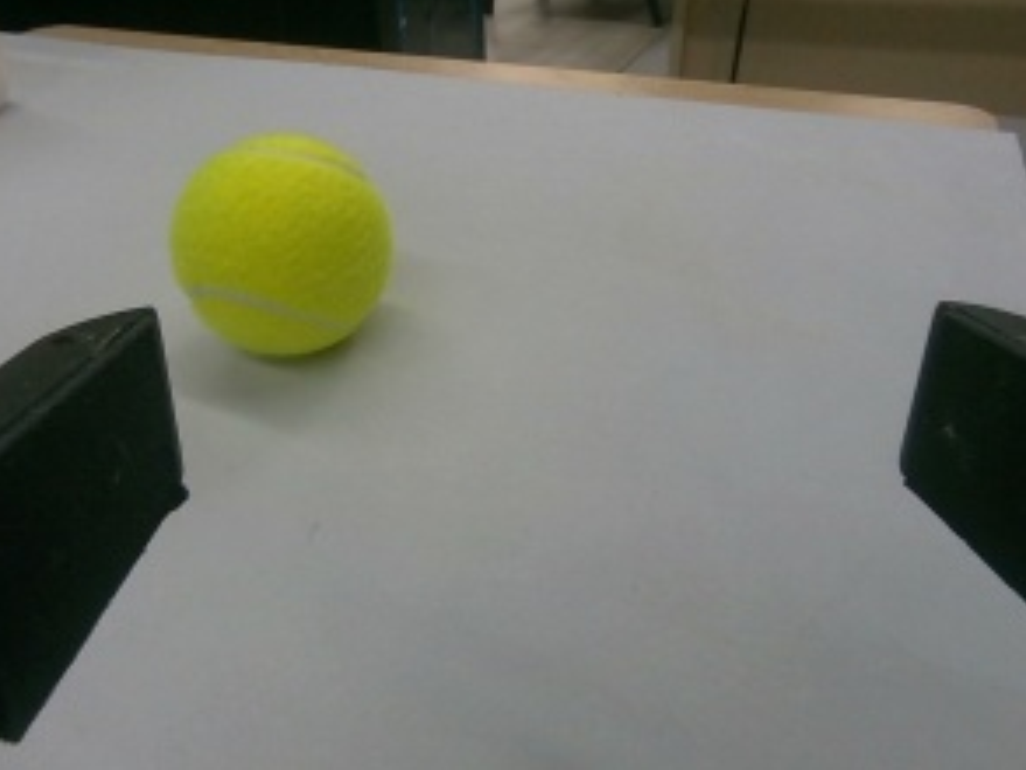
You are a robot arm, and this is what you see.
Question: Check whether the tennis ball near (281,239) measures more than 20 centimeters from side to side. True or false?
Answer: False

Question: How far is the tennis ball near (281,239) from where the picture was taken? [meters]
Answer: 0.209 meters

